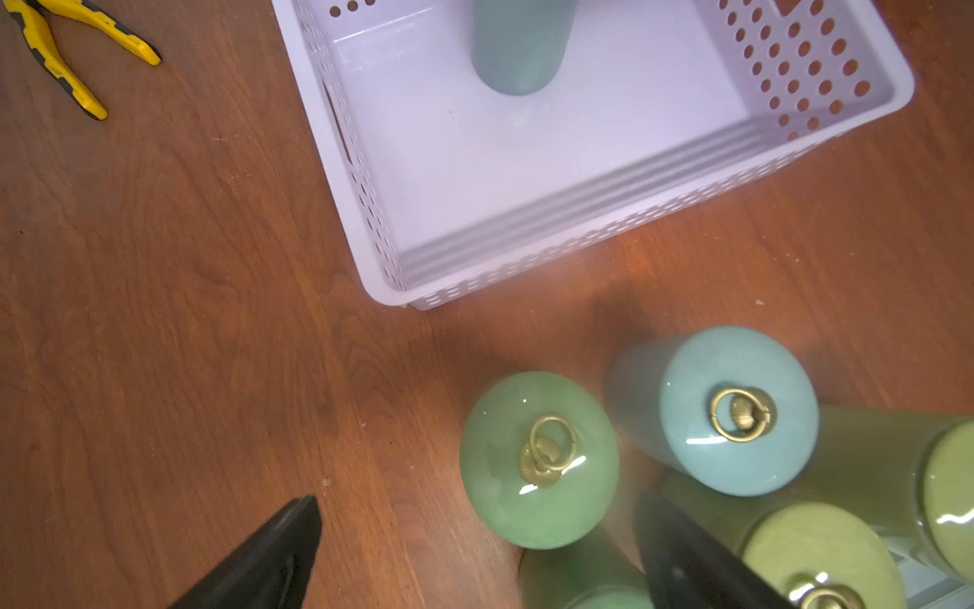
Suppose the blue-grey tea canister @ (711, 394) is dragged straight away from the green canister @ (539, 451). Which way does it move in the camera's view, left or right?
Right
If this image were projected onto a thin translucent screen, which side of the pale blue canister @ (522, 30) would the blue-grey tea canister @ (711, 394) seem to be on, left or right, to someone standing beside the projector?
Right
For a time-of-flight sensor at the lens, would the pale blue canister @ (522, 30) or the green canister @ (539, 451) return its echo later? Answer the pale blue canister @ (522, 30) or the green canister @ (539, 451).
The pale blue canister
